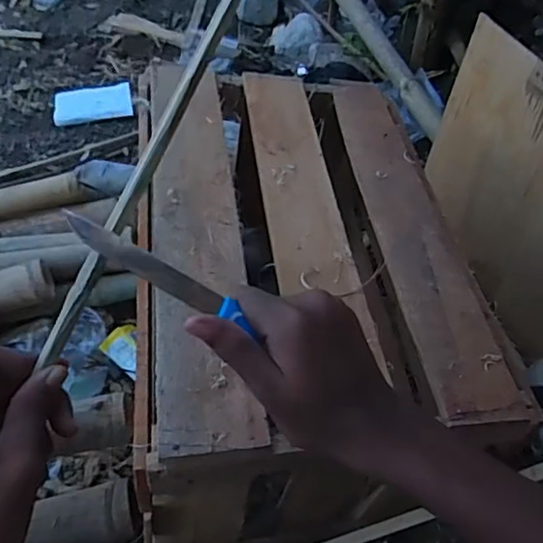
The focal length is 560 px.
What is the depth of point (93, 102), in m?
1.366
